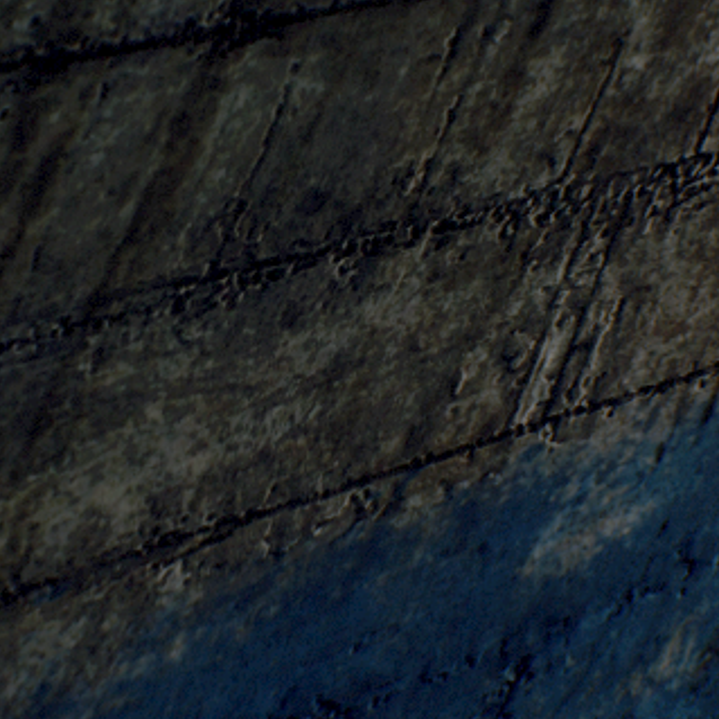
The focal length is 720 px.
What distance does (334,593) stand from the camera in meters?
0.91

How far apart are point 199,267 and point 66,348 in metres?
0.17

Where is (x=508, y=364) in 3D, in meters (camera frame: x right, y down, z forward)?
(0.18, 0.00, 0.94)

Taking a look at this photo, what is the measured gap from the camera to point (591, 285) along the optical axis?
3.17 ft

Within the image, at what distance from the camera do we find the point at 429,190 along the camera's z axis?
0.86m

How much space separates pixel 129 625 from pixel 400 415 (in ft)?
1.29

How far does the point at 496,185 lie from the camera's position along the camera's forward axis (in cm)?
89

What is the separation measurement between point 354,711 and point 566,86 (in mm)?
812

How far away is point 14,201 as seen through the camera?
27.0 inches

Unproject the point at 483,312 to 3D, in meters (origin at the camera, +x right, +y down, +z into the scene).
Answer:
(0.15, -0.06, 0.92)

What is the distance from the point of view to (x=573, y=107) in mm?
907

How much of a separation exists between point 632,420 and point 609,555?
0.18m

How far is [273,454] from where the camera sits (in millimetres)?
849

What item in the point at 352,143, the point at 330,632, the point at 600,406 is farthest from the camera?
the point at 600,406

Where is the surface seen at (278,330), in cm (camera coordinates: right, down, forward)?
(-10, -4, 82)

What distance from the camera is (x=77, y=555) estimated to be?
2.58ft

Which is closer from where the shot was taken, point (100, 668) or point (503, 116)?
point (100, 668)

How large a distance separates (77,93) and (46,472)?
0.40 meters

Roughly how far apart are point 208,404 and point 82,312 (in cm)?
17

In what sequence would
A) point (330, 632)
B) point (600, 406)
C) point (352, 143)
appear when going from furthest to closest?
point (600, 406) → point (330, 632) → point (352, 143)

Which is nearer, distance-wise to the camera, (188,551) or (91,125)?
(91,125)

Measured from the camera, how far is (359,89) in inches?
31.4
